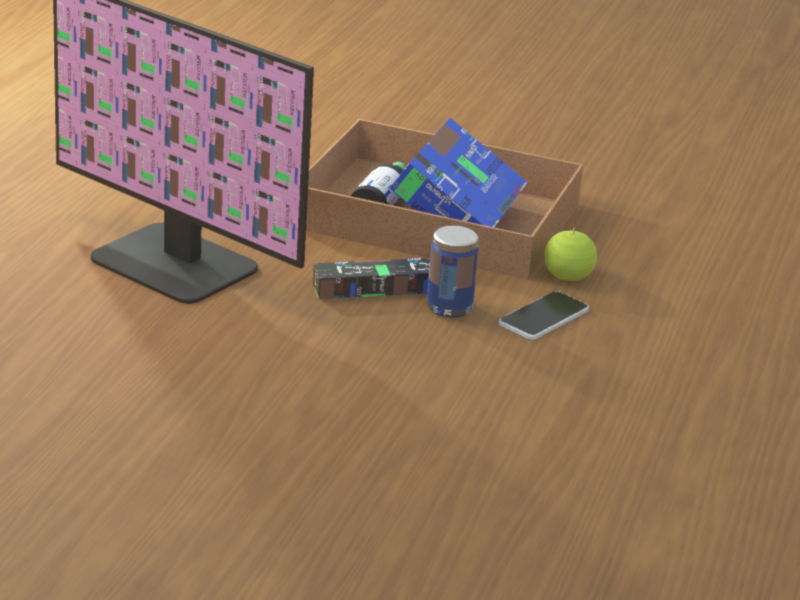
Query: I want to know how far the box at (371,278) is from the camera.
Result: The box at (371,278) is at a depth of 297 centimeters.
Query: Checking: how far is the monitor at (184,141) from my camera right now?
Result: The distance between the camera and the monitor at (184,141) comes out to 292 centimeters.
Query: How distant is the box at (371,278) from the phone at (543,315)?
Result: The real-world distance between the phone at (543,315) and the box at (371,278) is approximately 26 centimeters.
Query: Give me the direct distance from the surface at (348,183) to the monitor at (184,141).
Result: As the crow flies, the surface at (348,183) to the monitor at (184,141) is 47 centimeters.
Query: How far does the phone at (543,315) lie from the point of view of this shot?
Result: In this image, the depth of the phone at (543,315) is roughly 295 centimeters.
